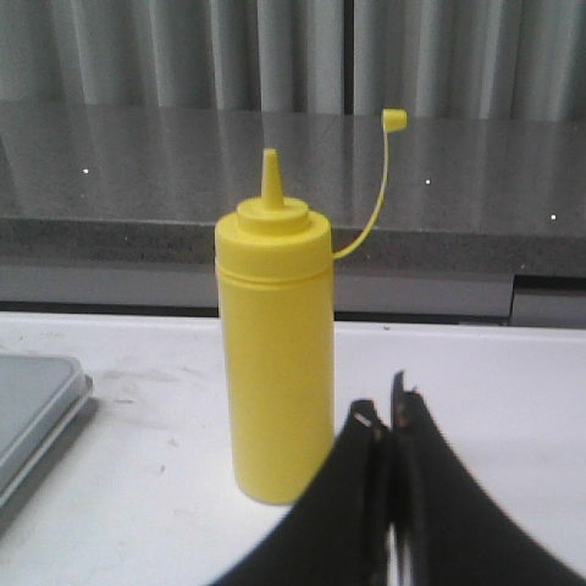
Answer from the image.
- State the lateral offset of the bottle at pixel 277,354 with respect to the gripper tips. Report lengths in mm.
- Left 57 mm
- How much farther forward along the gripper's axis is the bottle at pixel 277,354 than the fingertips in mm?
- 183 mm
